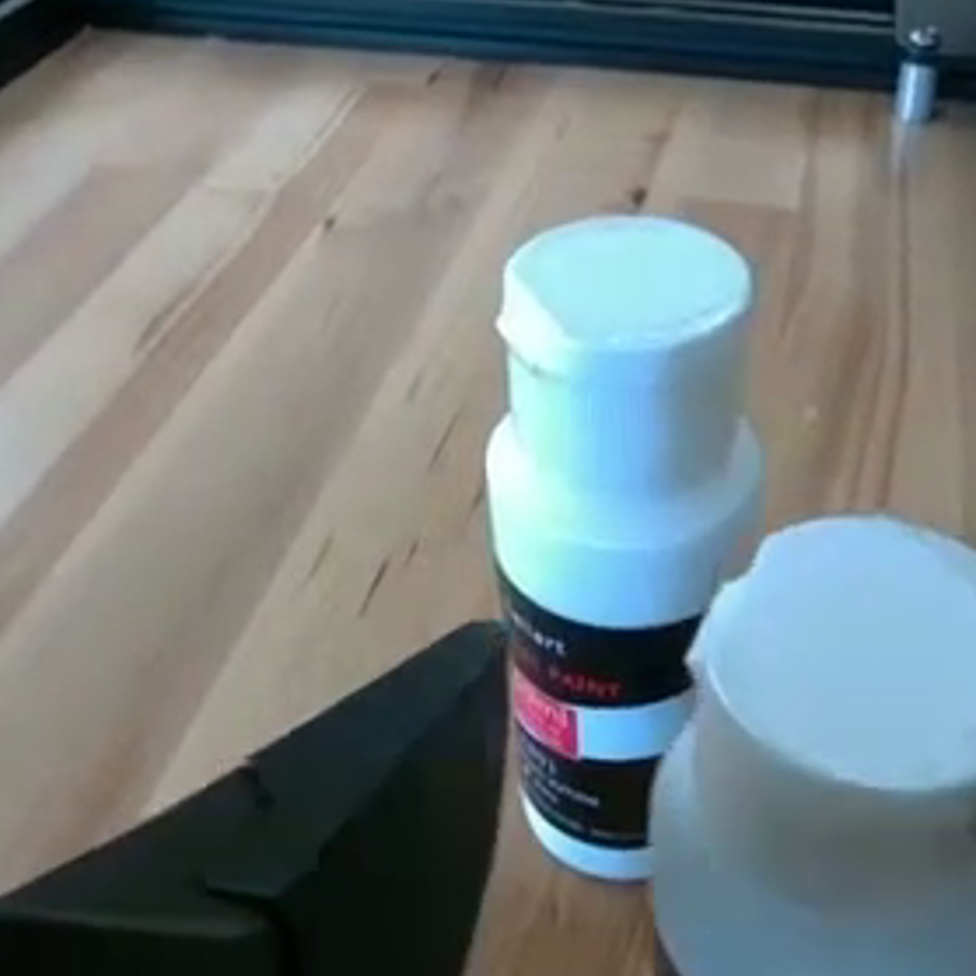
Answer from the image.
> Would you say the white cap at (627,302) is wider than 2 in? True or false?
false
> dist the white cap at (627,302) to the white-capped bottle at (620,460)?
The distance of the white cap at (627,302) from the white-capped bottle at (620,460) is about 0.7 in.
